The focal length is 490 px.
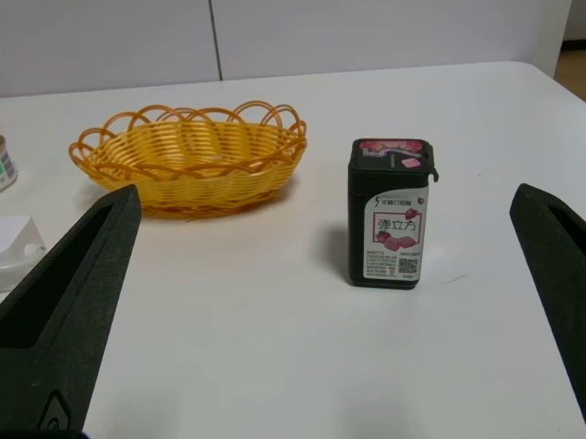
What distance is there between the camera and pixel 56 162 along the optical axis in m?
0.483

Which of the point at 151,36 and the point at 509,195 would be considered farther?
the point at 151,36

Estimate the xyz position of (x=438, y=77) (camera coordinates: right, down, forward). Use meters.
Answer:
(0.180, -0.175, 0.607)

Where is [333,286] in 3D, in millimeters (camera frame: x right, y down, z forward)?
(25, 43, 311)

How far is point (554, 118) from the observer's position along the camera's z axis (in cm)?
49.5

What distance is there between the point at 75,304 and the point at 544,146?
46.1 centimetres

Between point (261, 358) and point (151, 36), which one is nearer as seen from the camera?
point (261, 358)

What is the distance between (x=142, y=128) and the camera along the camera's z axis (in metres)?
0.425

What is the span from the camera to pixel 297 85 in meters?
0.614

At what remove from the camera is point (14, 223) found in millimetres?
331

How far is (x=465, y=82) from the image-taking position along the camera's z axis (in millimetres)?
585

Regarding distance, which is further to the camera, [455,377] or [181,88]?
[181,88]

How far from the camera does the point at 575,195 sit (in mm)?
384

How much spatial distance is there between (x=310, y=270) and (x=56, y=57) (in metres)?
0.508

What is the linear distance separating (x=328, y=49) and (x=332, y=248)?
37.4 centimetres

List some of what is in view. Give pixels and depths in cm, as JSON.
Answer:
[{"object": "black box", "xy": [390, 211], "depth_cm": 26.9}]

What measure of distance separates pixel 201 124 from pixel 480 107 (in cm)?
29.9

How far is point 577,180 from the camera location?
1.320ft
